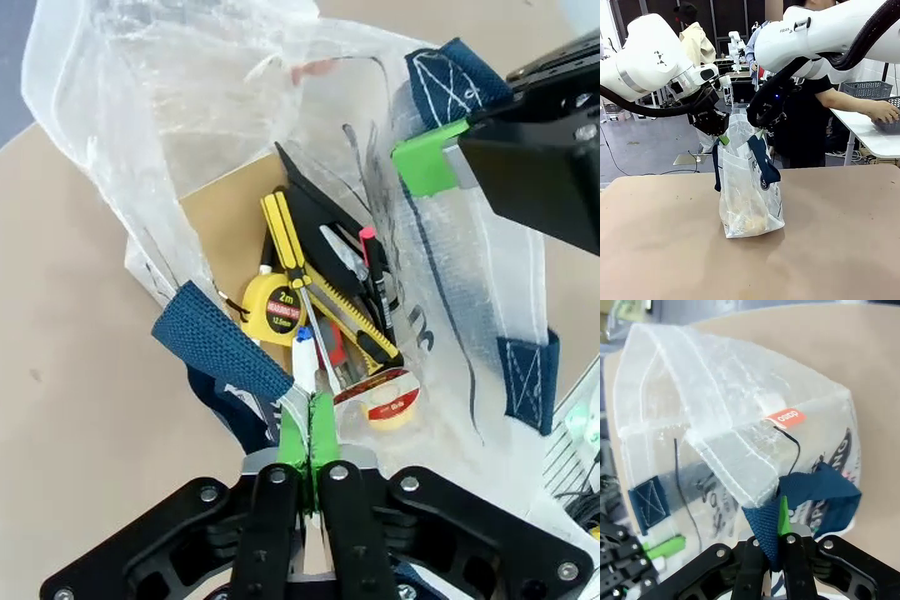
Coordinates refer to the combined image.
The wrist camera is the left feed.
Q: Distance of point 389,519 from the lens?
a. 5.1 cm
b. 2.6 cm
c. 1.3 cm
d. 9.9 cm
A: d.
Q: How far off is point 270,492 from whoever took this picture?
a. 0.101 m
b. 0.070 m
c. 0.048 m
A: a.
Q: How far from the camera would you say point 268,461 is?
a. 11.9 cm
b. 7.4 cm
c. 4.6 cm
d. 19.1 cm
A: a.
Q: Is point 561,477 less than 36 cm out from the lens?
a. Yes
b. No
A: b.
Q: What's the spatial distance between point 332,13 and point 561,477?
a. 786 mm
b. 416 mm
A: a.
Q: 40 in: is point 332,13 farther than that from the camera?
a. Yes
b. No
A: b.
